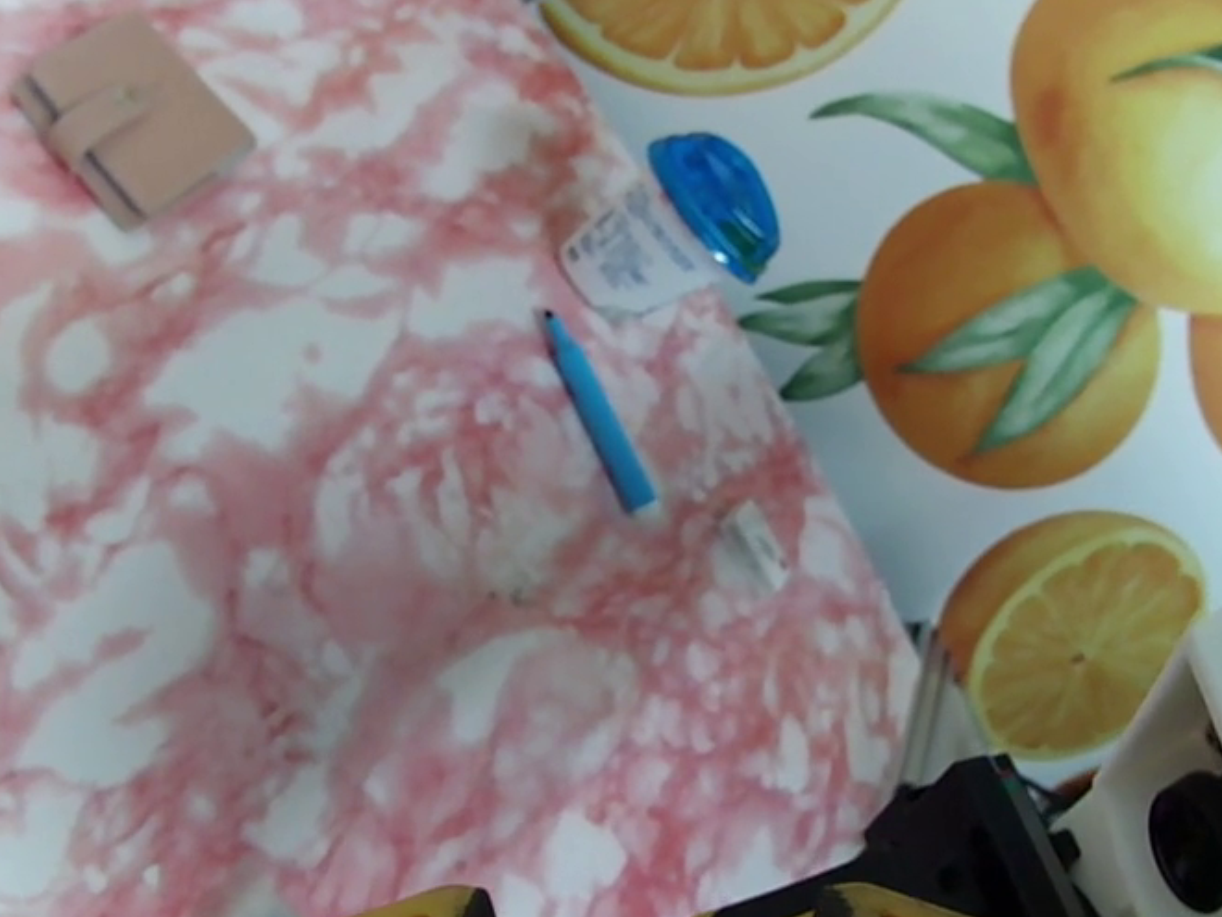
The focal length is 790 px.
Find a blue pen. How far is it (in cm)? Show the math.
Position in the image: (608, 434)
Edges: (546, 311), (643, 507)
Size in the image = √((643 − 546)² + (507 − 311)²) = 219 px
Real size ≈ 11.7 cm
Distance = focal length × real size / size in the image = 790 × 11.7 / 219 = 42.2 cm
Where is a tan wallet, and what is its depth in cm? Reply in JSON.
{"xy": [113, 100], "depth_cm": 21.0}
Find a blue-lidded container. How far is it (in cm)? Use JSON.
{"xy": [663, 241], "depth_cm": 40.4}
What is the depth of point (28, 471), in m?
0.182
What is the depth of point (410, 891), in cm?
24.5
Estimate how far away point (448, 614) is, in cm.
30.4
